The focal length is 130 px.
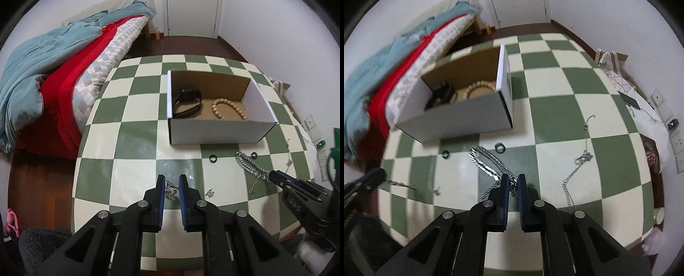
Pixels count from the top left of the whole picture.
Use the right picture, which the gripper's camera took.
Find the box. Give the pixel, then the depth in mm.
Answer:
[462, 125], 163 mm

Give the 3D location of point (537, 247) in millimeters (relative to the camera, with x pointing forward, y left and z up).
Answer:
(114, -27, -118)

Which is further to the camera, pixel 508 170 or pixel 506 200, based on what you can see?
pixel 508 170

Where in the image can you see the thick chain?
(488, 161)

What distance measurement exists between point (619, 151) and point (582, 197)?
0.087m

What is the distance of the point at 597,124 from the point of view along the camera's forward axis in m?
0.160

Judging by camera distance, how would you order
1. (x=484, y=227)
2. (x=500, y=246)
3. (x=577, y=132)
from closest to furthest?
(x=484, y=227) < (x=500, y=246) < (x=577, y=132)

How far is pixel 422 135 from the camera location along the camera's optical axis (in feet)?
0.591

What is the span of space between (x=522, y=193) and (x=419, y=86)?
266mm

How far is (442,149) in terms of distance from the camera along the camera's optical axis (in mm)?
189

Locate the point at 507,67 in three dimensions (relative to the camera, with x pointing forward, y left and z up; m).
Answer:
(0.175, 0.008, 0.117)

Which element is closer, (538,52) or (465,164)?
(465,164)

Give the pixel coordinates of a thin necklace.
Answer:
[579, 161]

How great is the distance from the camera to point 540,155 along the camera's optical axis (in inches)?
6.22

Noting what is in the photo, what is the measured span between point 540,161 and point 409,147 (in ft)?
0.834

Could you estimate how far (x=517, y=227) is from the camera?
0.421 feet

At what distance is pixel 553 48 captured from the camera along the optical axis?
0.842 ft

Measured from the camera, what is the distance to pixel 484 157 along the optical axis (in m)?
0.171

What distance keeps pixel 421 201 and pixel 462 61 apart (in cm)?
24.7

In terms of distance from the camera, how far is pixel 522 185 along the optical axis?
0.096 meters
